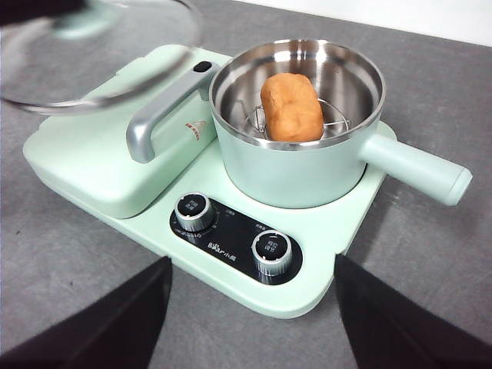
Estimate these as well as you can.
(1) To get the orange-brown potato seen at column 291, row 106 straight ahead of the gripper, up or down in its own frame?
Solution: up
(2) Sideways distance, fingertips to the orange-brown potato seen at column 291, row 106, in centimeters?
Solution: right 3.4
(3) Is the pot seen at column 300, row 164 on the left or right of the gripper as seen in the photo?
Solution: right
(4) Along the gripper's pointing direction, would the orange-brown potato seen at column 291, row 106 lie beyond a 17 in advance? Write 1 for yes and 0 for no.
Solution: 0
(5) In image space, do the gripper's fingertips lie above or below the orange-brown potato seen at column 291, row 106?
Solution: below
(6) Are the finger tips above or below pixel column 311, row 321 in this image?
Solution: above
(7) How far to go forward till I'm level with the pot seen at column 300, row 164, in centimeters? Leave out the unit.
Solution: 16.7
